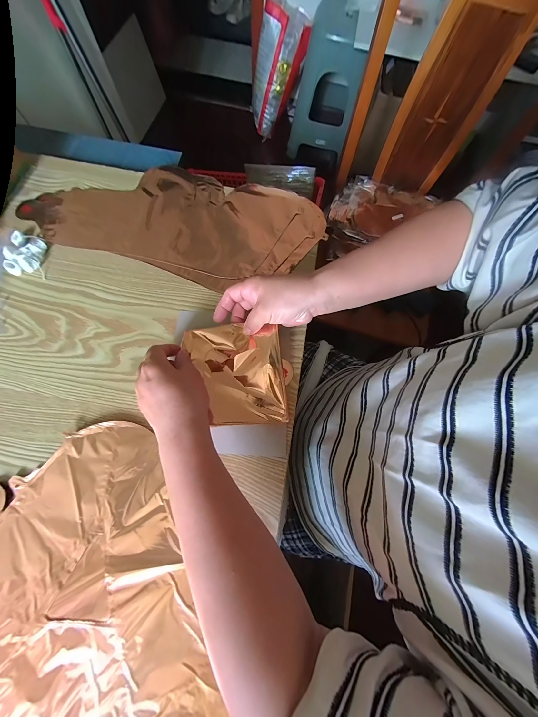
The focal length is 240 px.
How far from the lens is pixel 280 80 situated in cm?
139.7

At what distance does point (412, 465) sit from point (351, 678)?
138mm

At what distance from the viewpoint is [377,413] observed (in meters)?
0.29

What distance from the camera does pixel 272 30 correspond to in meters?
1.27

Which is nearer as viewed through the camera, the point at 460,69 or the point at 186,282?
the point at 186,282

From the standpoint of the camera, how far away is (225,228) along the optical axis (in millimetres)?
395

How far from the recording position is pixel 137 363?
0.34 m

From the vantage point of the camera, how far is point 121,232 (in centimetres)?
39.1

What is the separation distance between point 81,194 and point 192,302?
0.949 ft

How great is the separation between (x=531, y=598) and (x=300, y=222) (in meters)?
0.46

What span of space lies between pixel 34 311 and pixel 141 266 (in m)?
0.17

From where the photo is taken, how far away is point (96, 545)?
27.1cm

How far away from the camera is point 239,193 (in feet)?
1.43

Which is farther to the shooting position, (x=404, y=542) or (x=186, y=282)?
(x=186, y=282)

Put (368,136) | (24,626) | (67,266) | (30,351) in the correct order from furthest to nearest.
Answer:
(368,136) > (67,266) > (30,351) > (24,626)

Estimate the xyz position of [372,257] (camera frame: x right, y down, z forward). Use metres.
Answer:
(0.115, -0.113, 0.267)

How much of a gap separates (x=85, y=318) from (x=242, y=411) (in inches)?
10.69

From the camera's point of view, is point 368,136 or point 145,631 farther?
point 368,136

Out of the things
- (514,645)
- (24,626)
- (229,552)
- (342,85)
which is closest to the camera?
(514,645)

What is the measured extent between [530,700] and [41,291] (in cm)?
59.0

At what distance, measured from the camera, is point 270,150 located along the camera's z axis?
1.61 m

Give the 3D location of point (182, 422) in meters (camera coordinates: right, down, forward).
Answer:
(-0.080, 0.059, 0.220)

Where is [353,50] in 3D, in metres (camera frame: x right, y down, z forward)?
(0.395, -1.435, 1.120)
